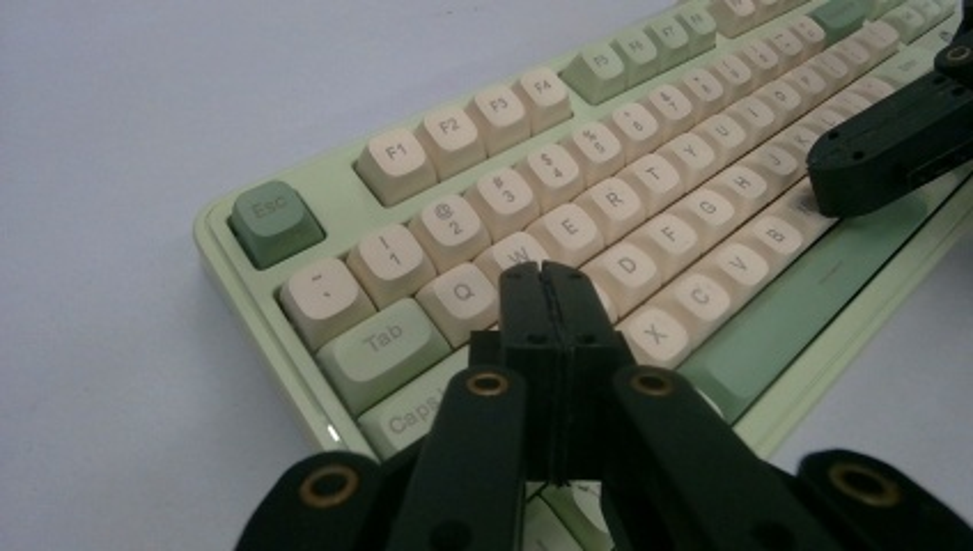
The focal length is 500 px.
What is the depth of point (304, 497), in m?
0.056
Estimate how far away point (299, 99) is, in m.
0.206
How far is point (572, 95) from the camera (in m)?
0.178
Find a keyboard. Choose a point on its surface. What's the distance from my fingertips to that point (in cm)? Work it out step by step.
Where the fingertips would meet: pixel (529, 308), depth ~ 11.4 cm
Keyboard: pixel (613, 166), depth ~ 15.8 cm
Forward = object depth - fingertip depth = 15.8 - 11.4 = 4.4 cm
Right of the fingertips ~ 3.1 cm
Down from the fingertips ~ -4.2 cm
Total distance = sqrt(forward**2 + right**2 + down**2) = sqrt(4.4**2 + 3.1**2 + (-4.2)**2) = 6.8 cm
